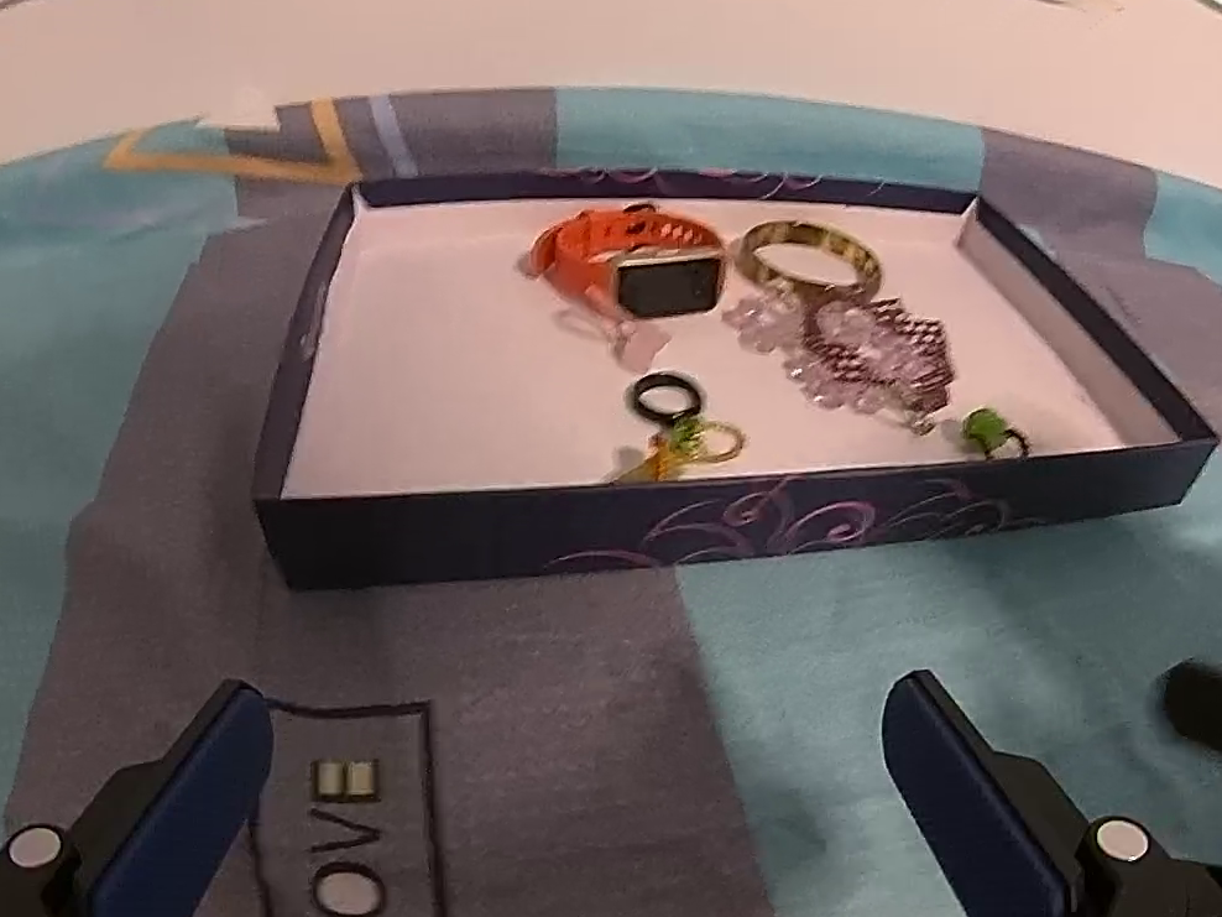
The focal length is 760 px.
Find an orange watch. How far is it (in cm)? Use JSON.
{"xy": [641, 259], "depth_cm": 25.5}
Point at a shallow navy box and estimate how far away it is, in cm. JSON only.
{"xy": [372, 448], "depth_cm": 21.7}
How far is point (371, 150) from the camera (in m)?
0.350
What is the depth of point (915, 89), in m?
0.371
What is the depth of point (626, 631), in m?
0.177
